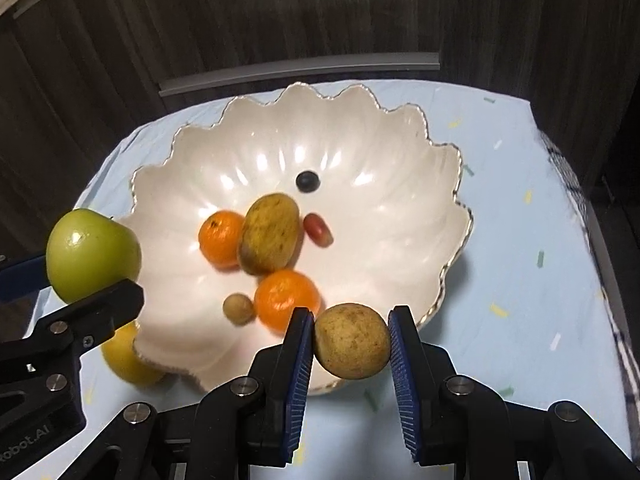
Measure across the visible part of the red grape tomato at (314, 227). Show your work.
Physical size ≈ 3.1 cm
Endpoints: (307, 214), (326, 247)
Apparent size = √((326 − 307)² + (247 − 214)²) = 38 px
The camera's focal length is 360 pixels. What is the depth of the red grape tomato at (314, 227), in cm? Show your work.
Depth = focal length × physical size ÷ apparent size = 360 × 3.1 ÷ 38 = 29.4 cm
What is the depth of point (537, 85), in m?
0.60
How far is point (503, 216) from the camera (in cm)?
29.3
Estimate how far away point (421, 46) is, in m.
0.57
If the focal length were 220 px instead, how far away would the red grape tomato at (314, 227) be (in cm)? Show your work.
Depth = focal length × physical size ÷ apparent size = 220 × 3.1 ÷ 38 = 17.9 cm
